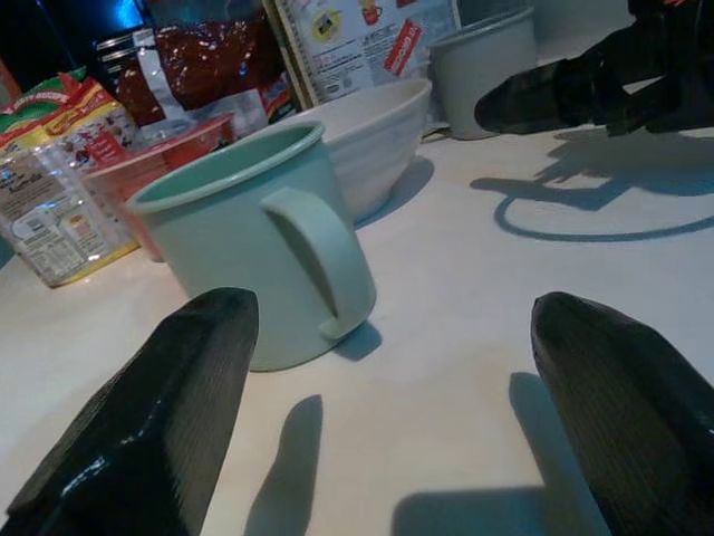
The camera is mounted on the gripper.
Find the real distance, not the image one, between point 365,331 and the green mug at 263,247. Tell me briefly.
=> The Euclidean distance from point 365,331 to the green mug at 263,247 measures 58 millimeters.
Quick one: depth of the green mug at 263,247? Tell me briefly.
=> The distance from the camera to the green mug at 263,247 is 159 millimeters.
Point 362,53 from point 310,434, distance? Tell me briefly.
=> Taking depth into account, point 362,53 and point 310,434 are 330 millimeters apart.
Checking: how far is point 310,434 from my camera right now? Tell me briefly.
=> The z-distance from the camera to point 310,434 is 148 millimeters.
